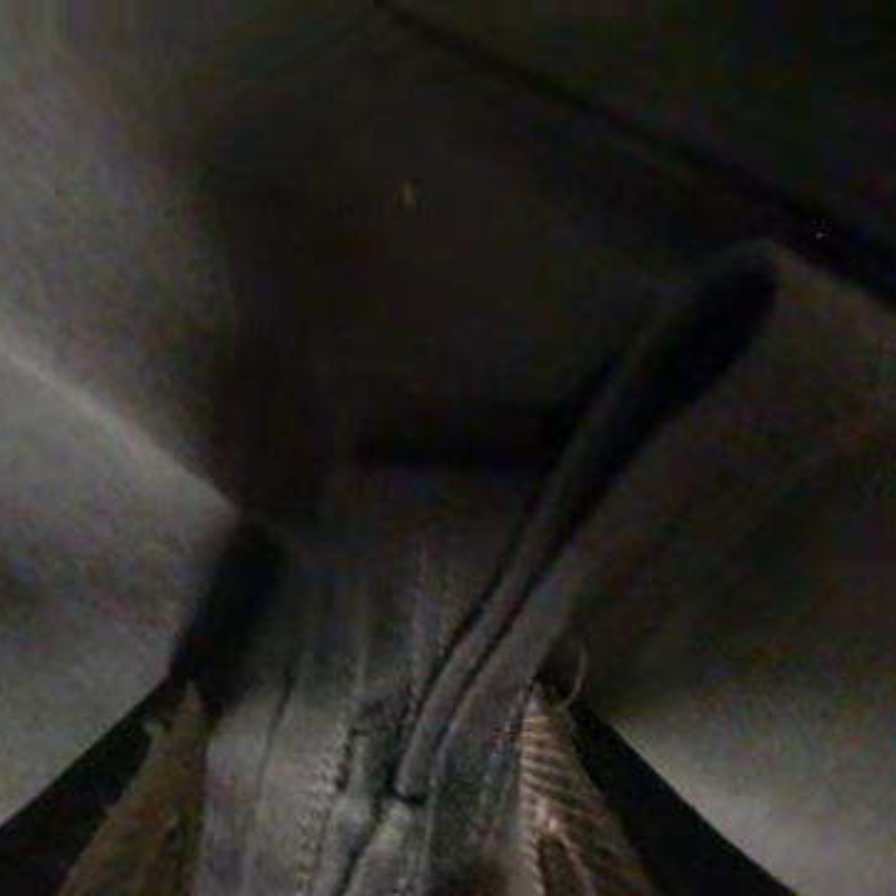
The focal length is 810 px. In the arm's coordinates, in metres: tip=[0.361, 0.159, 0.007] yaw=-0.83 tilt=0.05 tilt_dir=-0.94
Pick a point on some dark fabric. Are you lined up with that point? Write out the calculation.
Dark fabric: pixel (399, 725)
Where the gripper would land: (364, 737)
Error right in the picture ≈ 0.004 m
Error up in the picture ≈ 0.002 m
Picture right, in the arm's axes = (cos(yaw), sin(yaw)) = (cos(-0.83), sin(-0.83)) = (0.675, -0.738)
Picture up, in the arm's axes = (-sin(yaw), cos(yaw)) = (0.738, 0.675)
Move = error right × picture right + error up × picture up = 0.004 × (0.675, -0.738) + 0.002 × (0.738, 0.675) = (0.004, -0.002) m
Goal = tip + move = (0.361, 0.159) + (0.004, -0.002) = (0.365, 0.157) m
Length of the move = √(0.004² + (-0.002)²) = 0.004 m
Lined up (within 0.02 m)? 0.004 < 0.02, so yes
